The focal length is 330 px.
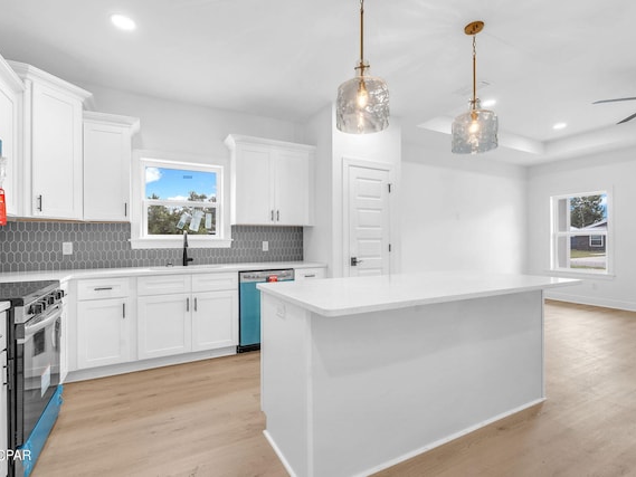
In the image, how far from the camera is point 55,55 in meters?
2.82

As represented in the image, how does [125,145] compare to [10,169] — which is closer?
[10,169]

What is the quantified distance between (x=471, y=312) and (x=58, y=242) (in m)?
3.64

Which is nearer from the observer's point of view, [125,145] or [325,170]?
[125,145]

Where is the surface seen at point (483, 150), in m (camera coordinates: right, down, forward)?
(1.26, -0.67, 2.58)

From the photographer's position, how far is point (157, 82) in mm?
3322

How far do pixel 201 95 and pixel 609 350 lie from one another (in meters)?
5.21

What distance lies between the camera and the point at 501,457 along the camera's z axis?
1.87 m

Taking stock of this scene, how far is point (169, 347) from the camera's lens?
3.13 m

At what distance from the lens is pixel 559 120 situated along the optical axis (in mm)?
4911

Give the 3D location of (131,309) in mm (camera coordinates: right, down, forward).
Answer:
(-1697, 649, 2972)

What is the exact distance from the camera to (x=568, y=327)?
15.0 ft

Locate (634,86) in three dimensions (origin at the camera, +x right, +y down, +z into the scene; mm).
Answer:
(3487, -1678, 3783)

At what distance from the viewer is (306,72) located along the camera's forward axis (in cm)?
321

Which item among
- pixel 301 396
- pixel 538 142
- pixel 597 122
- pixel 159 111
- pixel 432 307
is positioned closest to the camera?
pixel 301 396

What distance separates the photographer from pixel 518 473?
1.74 m

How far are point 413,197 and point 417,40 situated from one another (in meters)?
2.94

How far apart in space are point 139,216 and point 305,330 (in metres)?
2.86

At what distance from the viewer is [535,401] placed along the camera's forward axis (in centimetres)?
246

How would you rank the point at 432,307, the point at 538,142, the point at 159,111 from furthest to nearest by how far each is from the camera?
1. the point at 538,142
2. the point at 159,111
3. the point at 432,307

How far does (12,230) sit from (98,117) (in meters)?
1.29

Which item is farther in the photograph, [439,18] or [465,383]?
[439,18]

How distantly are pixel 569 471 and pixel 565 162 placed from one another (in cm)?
634
